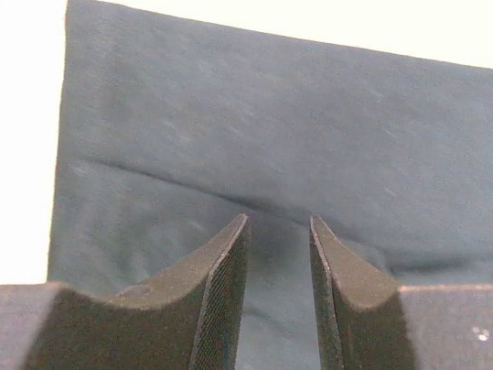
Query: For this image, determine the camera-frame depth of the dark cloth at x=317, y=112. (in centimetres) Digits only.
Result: 18.2
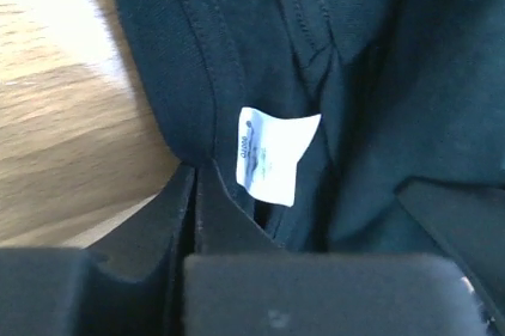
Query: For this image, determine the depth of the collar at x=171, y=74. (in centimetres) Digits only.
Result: 12.7
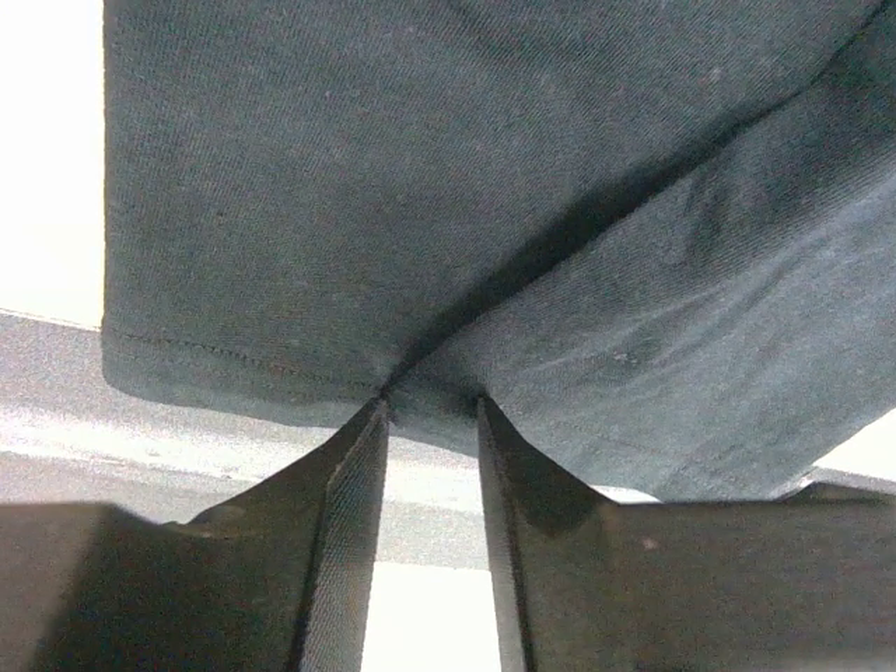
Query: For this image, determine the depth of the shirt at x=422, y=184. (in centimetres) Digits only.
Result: 10.8
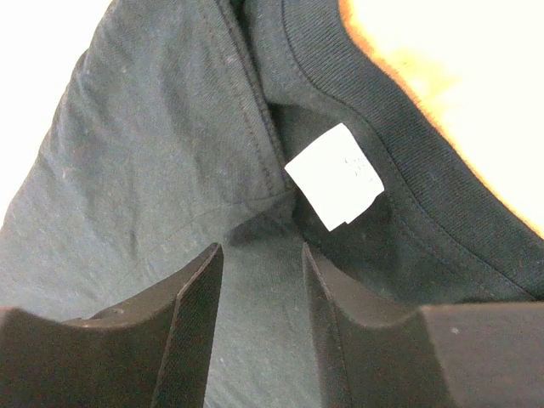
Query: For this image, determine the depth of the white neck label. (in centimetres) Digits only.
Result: 12.6
